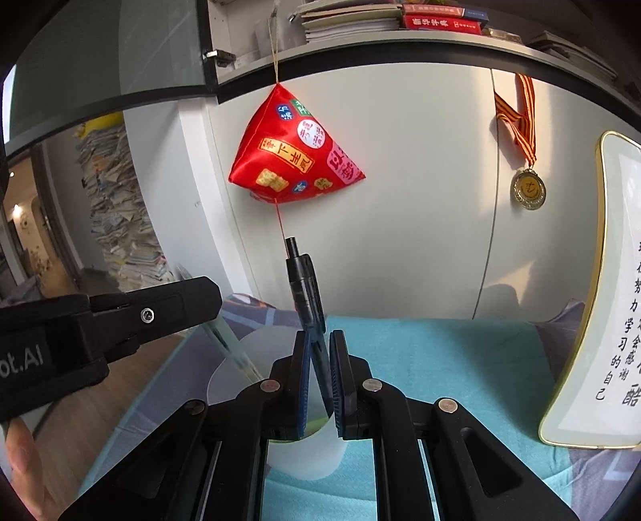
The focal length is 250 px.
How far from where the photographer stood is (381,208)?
400 mm

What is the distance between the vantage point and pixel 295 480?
132 millimetres

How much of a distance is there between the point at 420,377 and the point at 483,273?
1.044ft

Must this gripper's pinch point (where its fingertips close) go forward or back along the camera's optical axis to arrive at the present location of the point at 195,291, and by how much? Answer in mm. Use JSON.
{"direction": "back", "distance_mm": 41}

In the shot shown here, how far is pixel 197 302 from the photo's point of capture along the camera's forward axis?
0.291 ft

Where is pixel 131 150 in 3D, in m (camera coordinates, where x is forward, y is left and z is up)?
(0.428, 0.469, 0.309)

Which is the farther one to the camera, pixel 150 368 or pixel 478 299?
pixel 150 368

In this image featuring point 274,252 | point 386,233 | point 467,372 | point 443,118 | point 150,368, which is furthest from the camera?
point 150,368

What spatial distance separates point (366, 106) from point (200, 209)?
1.213ft

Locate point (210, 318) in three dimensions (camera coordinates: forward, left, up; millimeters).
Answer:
(93, 44, -18)

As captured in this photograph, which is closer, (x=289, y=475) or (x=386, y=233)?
(x=289, y=475)

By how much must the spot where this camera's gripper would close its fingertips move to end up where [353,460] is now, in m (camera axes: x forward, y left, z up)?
(0.012, -0.024, -0.100)

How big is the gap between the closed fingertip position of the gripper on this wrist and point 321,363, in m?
0.02

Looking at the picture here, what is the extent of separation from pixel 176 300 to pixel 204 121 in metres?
0.49

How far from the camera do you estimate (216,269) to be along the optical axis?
1.759ft

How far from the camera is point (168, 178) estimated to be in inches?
17.13

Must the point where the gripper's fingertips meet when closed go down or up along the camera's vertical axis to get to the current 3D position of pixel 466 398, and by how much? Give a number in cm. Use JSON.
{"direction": "down", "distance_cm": 6.9}

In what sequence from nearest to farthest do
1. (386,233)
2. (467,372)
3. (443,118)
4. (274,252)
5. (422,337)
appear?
(467,372) < (422,337) < (443,118) < (386,233) < (274,252)

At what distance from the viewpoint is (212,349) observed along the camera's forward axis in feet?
0.85

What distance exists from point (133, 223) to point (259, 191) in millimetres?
772

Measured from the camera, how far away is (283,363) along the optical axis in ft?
0.31

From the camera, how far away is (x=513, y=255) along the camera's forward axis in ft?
1.16

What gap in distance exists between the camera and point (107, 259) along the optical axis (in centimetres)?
101.2

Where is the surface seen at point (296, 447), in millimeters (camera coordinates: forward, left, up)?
(88, 10, -75)

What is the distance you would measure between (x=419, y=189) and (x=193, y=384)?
41.3 centimetres

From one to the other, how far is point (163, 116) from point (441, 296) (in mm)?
680

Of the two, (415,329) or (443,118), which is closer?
(415,329)
